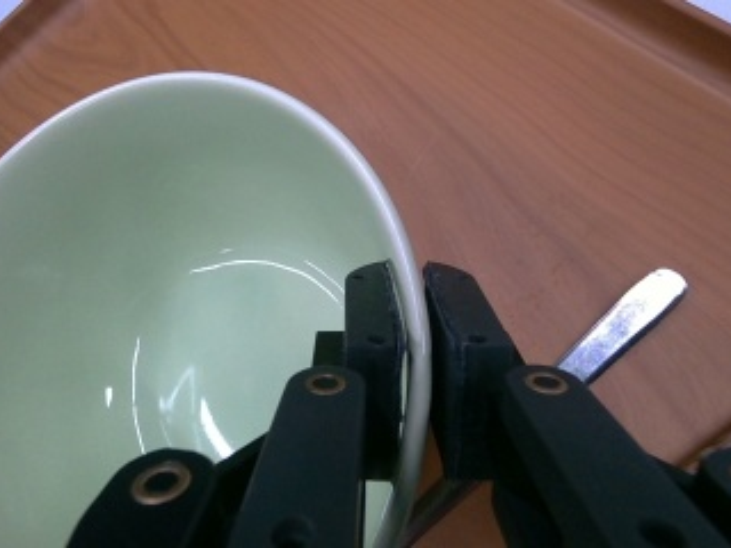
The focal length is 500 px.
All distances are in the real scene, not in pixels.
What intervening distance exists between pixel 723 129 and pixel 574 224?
0.048 meters

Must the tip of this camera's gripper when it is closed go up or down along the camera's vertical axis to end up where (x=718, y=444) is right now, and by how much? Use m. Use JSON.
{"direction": "down", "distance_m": 0.033}

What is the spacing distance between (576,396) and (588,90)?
11.8 cm

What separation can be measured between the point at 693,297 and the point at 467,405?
0.087 metres

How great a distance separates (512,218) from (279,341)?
3.06 inches

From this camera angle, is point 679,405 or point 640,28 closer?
point 679,405

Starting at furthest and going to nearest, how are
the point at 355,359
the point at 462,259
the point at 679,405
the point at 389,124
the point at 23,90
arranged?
the point at 23,90, the point at 389,124, the point at 462,259, the point at 679,405, the point at 355,359

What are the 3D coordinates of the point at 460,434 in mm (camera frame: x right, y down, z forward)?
(14, 24, 75)

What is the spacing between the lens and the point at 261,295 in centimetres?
15.4

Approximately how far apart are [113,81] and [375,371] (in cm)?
19.9

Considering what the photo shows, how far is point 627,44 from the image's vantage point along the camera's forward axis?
0.151 m

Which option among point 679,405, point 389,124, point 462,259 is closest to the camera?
point 679,405

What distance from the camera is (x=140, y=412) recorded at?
0.517 ft

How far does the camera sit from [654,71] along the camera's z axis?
0.480 ft

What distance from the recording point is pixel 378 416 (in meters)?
0.073

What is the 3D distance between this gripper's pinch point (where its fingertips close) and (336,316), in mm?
35

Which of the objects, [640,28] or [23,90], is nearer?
[640,28]

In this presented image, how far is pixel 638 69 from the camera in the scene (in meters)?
0.148

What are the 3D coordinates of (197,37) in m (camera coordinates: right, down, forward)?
(-0.069, -0.097, 0.202)

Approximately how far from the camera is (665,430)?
119 millimetres

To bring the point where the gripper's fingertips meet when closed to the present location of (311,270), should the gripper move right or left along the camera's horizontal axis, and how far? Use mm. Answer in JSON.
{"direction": "left", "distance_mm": 24}

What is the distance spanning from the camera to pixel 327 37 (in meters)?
0.184

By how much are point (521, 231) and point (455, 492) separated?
0.073 m

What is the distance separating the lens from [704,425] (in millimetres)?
118

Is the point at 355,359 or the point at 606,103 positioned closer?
the point at 355,359

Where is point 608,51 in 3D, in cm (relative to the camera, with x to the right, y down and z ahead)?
(7.5, -6.9, 15.2)

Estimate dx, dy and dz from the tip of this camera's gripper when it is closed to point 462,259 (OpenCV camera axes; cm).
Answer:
(2.0, -1.1, 3.3)
